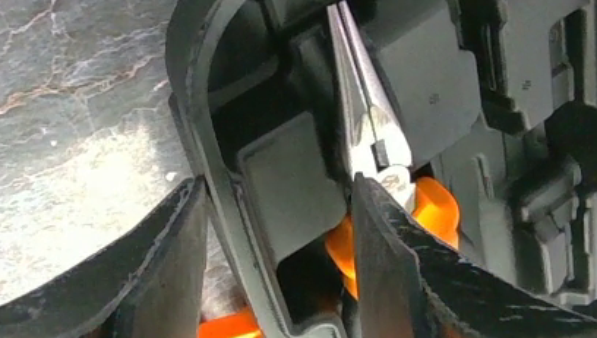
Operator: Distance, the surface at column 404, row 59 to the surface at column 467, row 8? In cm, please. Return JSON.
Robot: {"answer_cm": 3.6}
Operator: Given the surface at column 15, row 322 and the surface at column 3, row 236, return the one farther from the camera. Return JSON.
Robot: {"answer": "surface at column 3, row 236"}
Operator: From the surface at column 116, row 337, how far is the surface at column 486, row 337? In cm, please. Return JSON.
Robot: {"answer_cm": 3.7}
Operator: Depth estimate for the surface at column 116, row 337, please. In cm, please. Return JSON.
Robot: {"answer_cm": 6.7}
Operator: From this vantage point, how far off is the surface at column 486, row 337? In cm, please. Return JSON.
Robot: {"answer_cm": 5.9}
